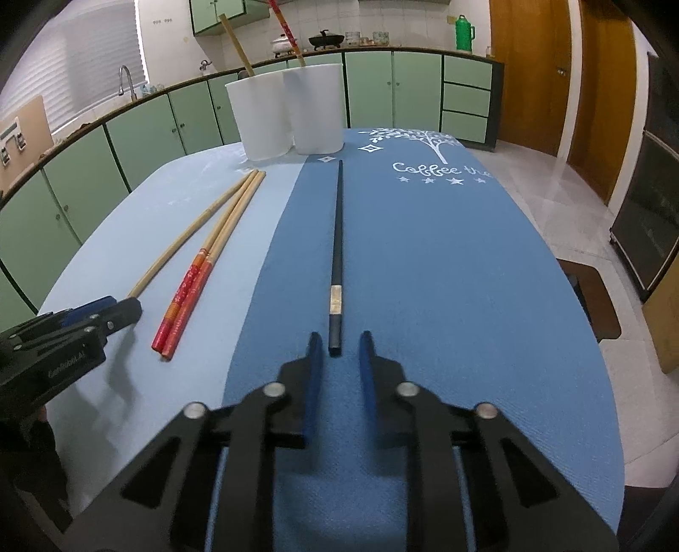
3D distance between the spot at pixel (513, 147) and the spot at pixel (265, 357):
107.3 in
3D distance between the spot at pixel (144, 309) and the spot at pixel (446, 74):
83.5 in
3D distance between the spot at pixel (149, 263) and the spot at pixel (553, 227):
60.1 in
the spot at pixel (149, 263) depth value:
7.7 in
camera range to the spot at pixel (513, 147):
72.5 in
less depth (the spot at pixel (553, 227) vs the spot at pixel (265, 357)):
The spot at pixel (265, 357)
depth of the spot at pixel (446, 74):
52.8 in
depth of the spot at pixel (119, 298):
6.6 in
